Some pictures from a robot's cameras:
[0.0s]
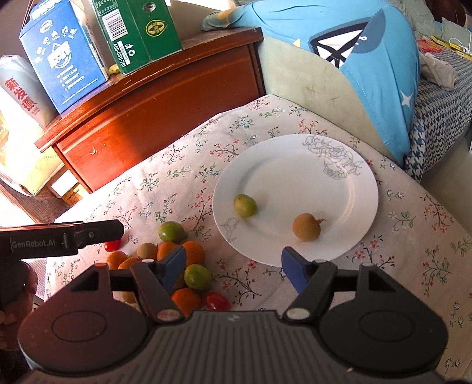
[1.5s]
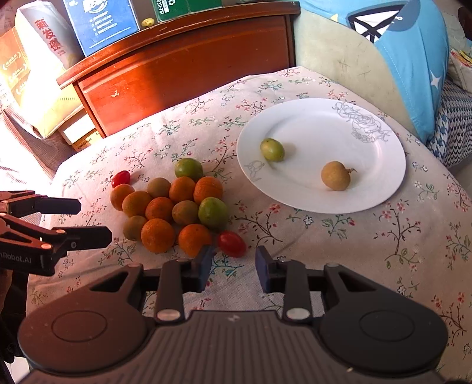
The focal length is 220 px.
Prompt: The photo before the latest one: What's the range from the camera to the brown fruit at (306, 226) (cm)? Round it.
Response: around 20cm

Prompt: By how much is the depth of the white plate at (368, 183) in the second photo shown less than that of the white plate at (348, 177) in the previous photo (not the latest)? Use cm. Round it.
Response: 5cm

